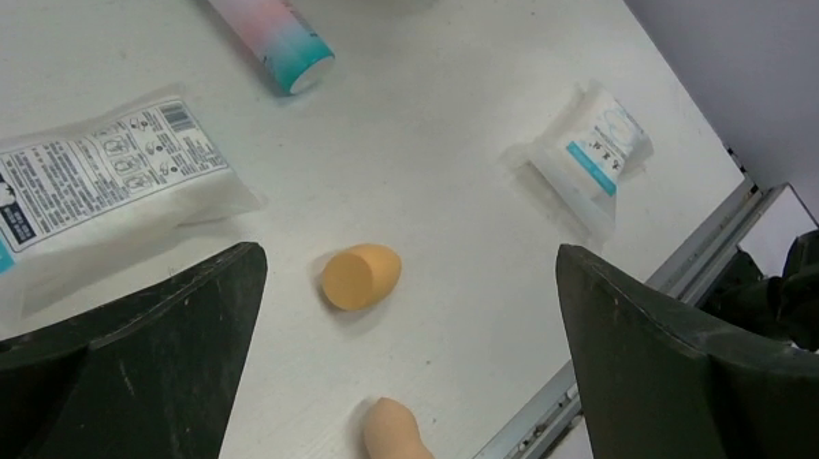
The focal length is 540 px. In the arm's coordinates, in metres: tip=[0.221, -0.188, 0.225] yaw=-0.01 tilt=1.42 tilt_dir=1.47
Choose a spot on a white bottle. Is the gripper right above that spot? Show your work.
White bottle: pixel (280, 38)
Where the gripper would land: (239, 378)
Gap right in the image ≈ -0.020 m (measured in the arm's xy plane; from this camera angle, the point appears right of the landing spot)
Gap up in the image ≈ 0.215 m
Image right, in the arm's axes = (cos(yaw), sin(yaw)) = (cos(-0.01), sin(-0.01)) = (1.000, -0.010)
Image up, in the arm's axes = (-sin(yaw), cos(yaw)) = (0.010, 1.000)
Move = gap right · image right + gap up · image up = -0.020 · (1.000, -0.010) + 0.215 · (0.010, 1.000) = (-0.018, 0.215) m
Target = tip + move = (0.221, -0.188) + (-0.018, 0.215) = (0.203, 0.027) m
Distance to move = √((-0.018)² + 0.215²) = 0.216 m
Lined up (within 0.02 m)? 0.216 ≥ 0.02, so no
